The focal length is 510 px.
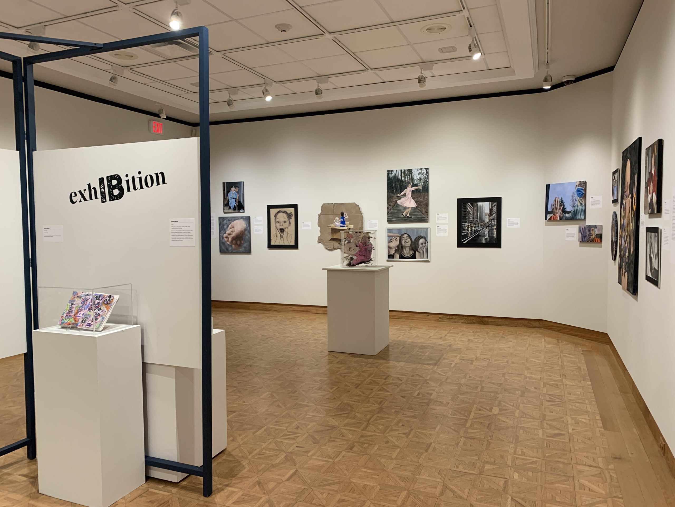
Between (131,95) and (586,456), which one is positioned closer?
(586,456)

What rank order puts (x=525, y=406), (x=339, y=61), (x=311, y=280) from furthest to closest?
(x=311, y=280), (x=339, y=61), (x=525, y=406)

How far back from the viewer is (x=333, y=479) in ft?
10.8

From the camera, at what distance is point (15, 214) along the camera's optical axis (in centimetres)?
349

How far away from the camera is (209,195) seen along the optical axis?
2.99 metres

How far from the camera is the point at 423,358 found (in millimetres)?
6273

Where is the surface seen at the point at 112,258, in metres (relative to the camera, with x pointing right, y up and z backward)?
(-1.47, -0.03, -3.31)

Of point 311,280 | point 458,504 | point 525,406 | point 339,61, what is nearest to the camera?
point 458,504

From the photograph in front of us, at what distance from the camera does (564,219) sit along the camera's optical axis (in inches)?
299

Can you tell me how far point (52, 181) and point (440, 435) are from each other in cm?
339

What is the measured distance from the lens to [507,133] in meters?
8.28

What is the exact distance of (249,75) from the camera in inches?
297

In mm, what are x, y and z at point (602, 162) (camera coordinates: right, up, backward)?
(3725, 1286, -7133)

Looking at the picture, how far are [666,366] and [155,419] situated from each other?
11.7 feet

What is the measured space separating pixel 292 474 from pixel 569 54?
19.6 ft

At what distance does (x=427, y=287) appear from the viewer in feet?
29.3

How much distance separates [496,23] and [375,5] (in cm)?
147

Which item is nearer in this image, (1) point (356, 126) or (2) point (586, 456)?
(2) point (586, 456)

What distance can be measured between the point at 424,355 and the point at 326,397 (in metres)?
1.97

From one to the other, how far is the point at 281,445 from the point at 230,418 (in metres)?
0.75

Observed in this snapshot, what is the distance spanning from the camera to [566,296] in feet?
25.1

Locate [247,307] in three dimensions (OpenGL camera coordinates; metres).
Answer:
(-1.88, -1.13, -10.52)

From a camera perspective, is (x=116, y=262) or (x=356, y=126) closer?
(x=116, y=262)
